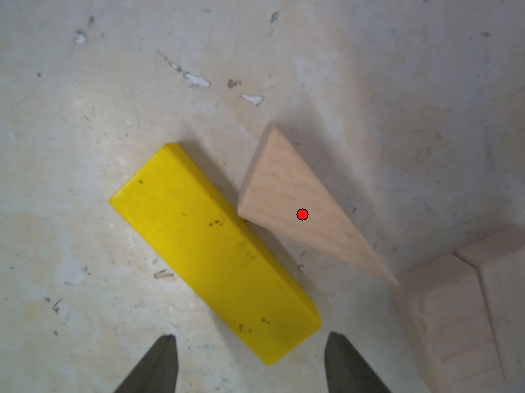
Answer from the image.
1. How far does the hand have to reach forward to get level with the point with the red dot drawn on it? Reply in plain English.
The fingertips would draw even with the point with the red dot drawn on it after a forward move of 0.2 in.
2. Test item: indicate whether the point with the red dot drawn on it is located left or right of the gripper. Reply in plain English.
To bring the tool in line with the point with the red dot drawn on it, nudge it right.
